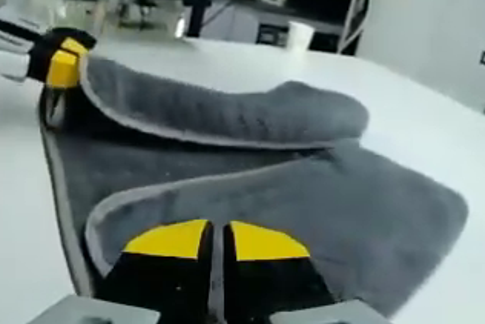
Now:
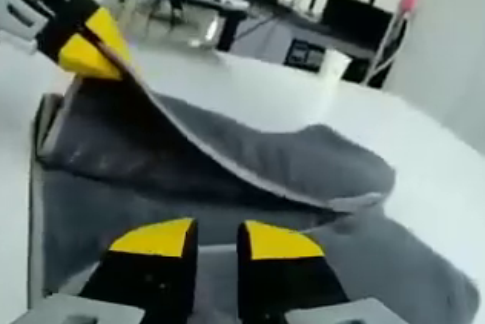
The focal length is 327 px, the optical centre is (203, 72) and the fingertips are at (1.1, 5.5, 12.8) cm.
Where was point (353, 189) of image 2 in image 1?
[329, 128]
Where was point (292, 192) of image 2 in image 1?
[274, 142]
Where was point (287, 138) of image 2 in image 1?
[263, 97]
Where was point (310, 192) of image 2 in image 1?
[290, 138]
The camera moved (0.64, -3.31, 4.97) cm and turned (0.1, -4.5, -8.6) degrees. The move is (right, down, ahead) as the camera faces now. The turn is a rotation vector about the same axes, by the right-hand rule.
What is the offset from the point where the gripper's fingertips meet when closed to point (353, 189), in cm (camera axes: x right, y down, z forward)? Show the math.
Match in image 1: (329, 128)
Lens distortion: too large to triangulate
Depth by eye ≈ 28.8 cm
Right of the camera ≈ 15.0 cm
Down from the camera ≈ 11.7 cm
From the fingertips = (right, down, depth) - fingertips = (15.0, 11.7, 28.8) - (1.1, 5.5, 12.8) = (13.9, 6.2, 16.0) cm
If I closed now, would that point be between the fingertips? no
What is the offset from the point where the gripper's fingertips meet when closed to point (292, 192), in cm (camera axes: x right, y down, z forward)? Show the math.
Match in image 1: (274, 142)
Lens distortion: too large to triangulate
Depth by eye ≈ 27.5 cm
Right of the camera ≈ 8.0 cm
Down from the camera ≈ 10.9 cm
From the fingertips = (right, down, depth) - fingertips = (8.0, 10.9, 27.5) - (1.1, 5.5, 12.8) = (6.9, 5.4, 14.7) cm
If I closed now, would that point be between the fingertips? no
